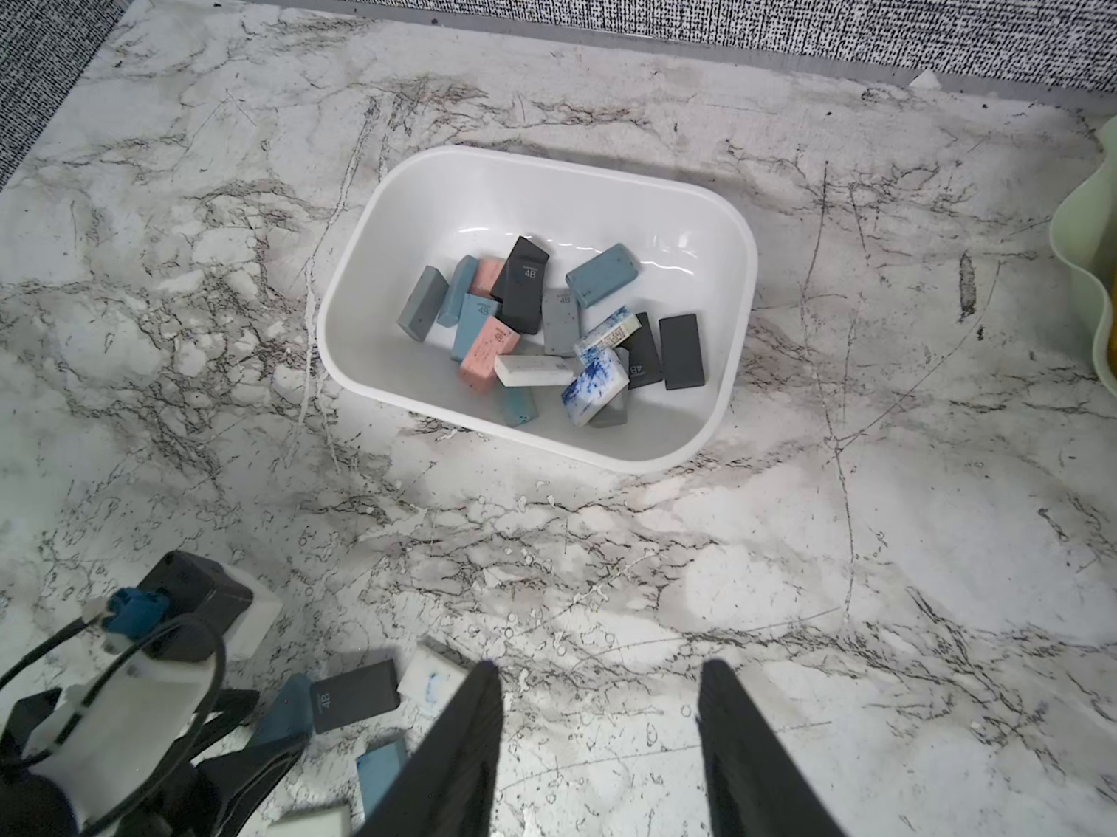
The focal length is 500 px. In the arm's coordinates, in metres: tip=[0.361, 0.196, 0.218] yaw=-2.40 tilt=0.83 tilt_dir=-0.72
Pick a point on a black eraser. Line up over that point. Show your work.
Black eraser: pixel (352, 695)
Where the gripper would land: (646, 642)
Error right in the image ≈ -0.173 m
Error up in the image ≈ -0.030 m
Image right, in the arm's axes = (cos(yaw), sin(yaw)) = (cos(-2.40), sin(-2.40)) = (-0.737, -0.675)
Image up, in the arm's axes = (-sin(yaw), cos(yaw)) = (0.675, -0.737)
Move = error right × image right + error up × image up = -0.173 × (-0.737, -0.675) + (-0.030) × (0.675, -0.737) = (0.107, 0.139) m
Goal = tip + move = (0.361, 0.196) + (0.107, 0.139) = (0.468, 0.335) m
Length of the move = √(0.107² + 0.139²) = 0.175 m
Lined up before moving (within 0.02 m)? 0.175 ≥ 0.02, so no
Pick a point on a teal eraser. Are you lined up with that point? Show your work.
Teal eraser: pixel (466, 268)
Where the gripper would land: (646, 642)
Error right in the image ≈ -0.119 m
Error up in the image ≈ 0.223 m
Image right, in the arm's axes = (cos(yaw), sin(yaw)) = (cos(-2.40), sin(-2.40)) = (-0.737, -0.675)
Image up, in the arm's axes = (-sin(yaw), cos(yaw)) = (0.675, -0.737)
Move = error right × image right + error up × image up = -0.119 × (-0.737, -0.675) + 0.223 × (0.675, -0.737) = (0.238, -0.084) m
Goal = tip + move = (0.361, 0.196) + (0.238, -0.084) = (0.599, 0.112) m
Length of the move = √(0.238² + (-0.084)²) = 0.252 m
Lined up (within 0.02 m)? 0.252 ≥ 0.02, so no
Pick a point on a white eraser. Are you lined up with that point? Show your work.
White eraser: pixel (520, 369)
Where the gripper would land: (646, 642)
Error right in the image ≈ -0.074 m
Error up in the image ≈ 0.146 m
Image right, in the arm's axes = (cos(yaw), sin(yaw)) = (cos(-2.40), sin(-2.40)) = (-0.737, -0.675)
Image up, in the arm's axes = (-sin(yaw), cos(yaw)) = (0.675, -0.737)
Move = error right × image right + error up × image up = -0.074 × (-0.737, -0.675) + 0.146 × (0.675, -0.737) = (0.153, -0.058) m
Goal = tip + move = (0.361, 0.196) + (0.153, -0.058) = (0.514, 0.138) m
Length of the move = √(0.153² + (-0.058)²) = 0.164 m
Lined up (within 0.02 m)? 0.164 ≥ 0.02, so no
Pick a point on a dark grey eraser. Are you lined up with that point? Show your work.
Dark grey eraser: pixel (426, 299)
Where the gripper would land: (646, 642)
Error right in the image ≈ -0.148 m
Error up in the image ≈ 0.204 m
Image right, in the arm's axes = (cos(yaw), sin(yaw)) = (cos(-2.40), sin(-2.40)) = (-0.737, -0.675)
Image up, in the arm's axes = (-sin(yaw), cos(yaw)) = (0.675, -0.737)
Move = error right × image right + error up × image up = -0.148 × (-0.737, -0.675) + 0.204 × (0.675, -0.737) = (0.247, -0.050) m
Goal = tip + move = (0.361, 0.196) + (0.247, -0.050) = (0.608, 0.146) m
Length of the move = √(0.247² + (-0.050)²) = 0.252 m
Lined up (within 0.02 m)? 0.252 ≥ 0.02, so no
